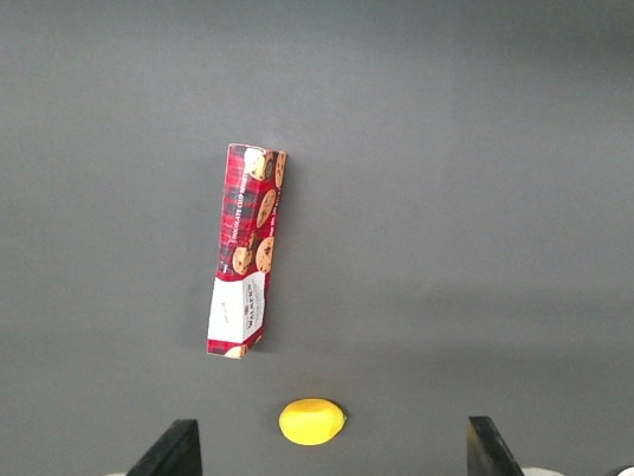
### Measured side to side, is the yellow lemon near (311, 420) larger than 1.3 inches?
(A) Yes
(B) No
A

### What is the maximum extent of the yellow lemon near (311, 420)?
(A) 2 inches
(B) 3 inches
B

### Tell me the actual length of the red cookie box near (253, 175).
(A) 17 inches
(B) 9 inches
B

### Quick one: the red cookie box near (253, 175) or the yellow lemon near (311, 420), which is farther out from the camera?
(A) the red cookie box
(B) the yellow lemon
B

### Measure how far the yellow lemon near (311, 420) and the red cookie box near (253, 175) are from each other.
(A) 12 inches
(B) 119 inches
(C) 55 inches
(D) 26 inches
A

